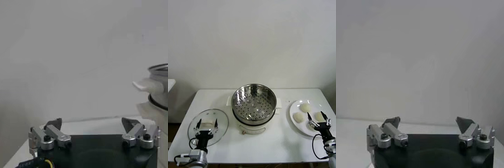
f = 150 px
Question: Would the surface at (6, 50) be more than 30 cm from the camera in this shot? Return a boolean.
Answer: true

Question: What depth would a depth sensor at the camera report for the surface at (59, 22)?
Answer: 60.7 cm

Question: Length of the straight line joining the surface at (1, 20) and the surface at (107, 103)?
Answer: 56.5 cm

Question: Could you estimate how far the surface at (107, 103) is from the camera?
Answer: 64.2 cm

Question: How far does the camera sit from the surface at (113, 106)?
Answer: 64.2 cm

Question: Please report the distance between the lens and the surface at (81, 99).
Answer: 65.1 cm

